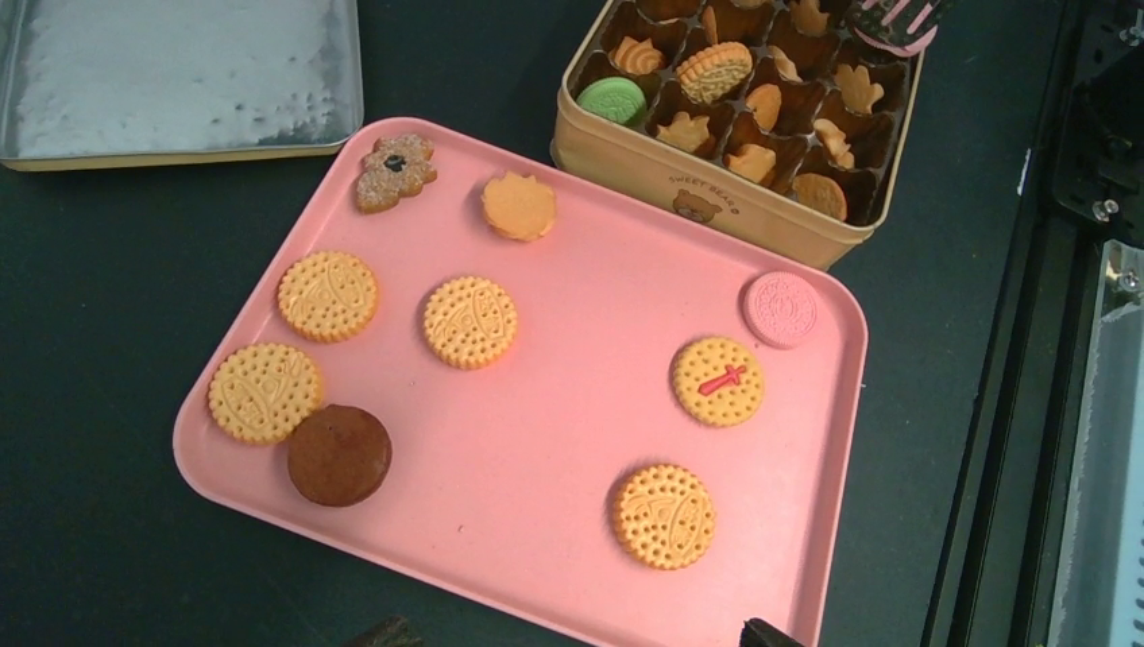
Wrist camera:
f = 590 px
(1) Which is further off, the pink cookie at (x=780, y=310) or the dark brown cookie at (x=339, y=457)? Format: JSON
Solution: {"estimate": "pink cookie"}
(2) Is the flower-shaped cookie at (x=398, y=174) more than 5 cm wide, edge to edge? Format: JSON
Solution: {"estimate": false}
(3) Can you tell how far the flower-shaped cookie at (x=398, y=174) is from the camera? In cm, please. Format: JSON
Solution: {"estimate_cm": 31.6}
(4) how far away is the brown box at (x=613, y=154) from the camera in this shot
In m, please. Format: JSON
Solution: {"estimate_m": 0.312}
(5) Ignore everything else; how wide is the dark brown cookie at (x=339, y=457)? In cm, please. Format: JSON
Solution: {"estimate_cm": 4.3}
